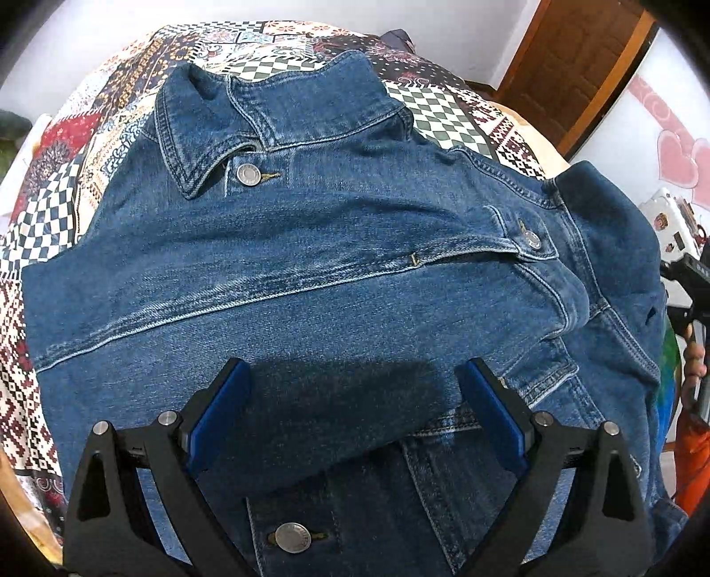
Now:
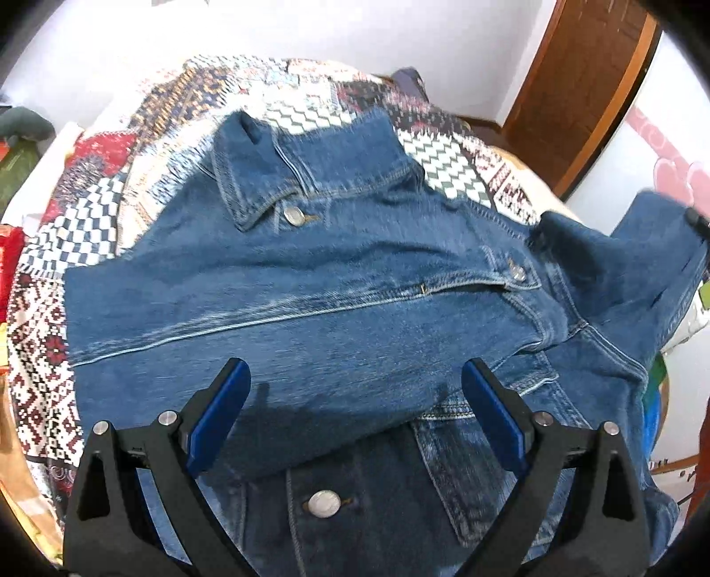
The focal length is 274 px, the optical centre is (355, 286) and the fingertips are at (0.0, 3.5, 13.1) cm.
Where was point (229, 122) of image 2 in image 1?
[175, 78]
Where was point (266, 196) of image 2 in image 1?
[214, 154]
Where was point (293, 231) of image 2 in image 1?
[246, 192]
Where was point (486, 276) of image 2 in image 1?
[495, 242]
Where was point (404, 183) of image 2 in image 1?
[387, 129]
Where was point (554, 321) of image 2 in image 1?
[576, 301]
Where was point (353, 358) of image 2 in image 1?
[320, 358]
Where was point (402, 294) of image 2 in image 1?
[387, 266]
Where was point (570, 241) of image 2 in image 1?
[591, 200]
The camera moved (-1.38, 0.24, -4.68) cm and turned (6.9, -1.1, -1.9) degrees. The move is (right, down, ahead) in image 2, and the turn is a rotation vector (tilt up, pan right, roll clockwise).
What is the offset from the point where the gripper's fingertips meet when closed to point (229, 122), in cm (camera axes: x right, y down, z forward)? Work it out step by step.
In image 1: (175, 78)
Lens distortion: too large to triangulate
Depth by eye: about 18.7 cm
Right of the camera: about -10.9 cm
Down from the camera: about -14.2 cm
From the fingertips = (right, down, depth) - fingertips = (-10.9, -14.2, 18.7) - (0.0, 3.5, 13.1) = (-10.9, -17.7, 5.6) cm
Would the fingertips close on that exact spot? no
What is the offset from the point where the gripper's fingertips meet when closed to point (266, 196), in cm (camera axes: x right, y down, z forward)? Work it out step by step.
In image 1: (214, 154)
Lens distortion: too large to triangulate
Depth by eye: about 19.7 cm
Right of the camera: about -7.0 cm
Down from the camera: about -7.0 cm
From the fingertips = (right, down, depth) - fingertips = (-7.0, -7.0, 19.7) - (0.0, 3.5, 13.1) = (-7.0, -10.5, 6.6) cm
Would the fingertips close on that exact spot? no
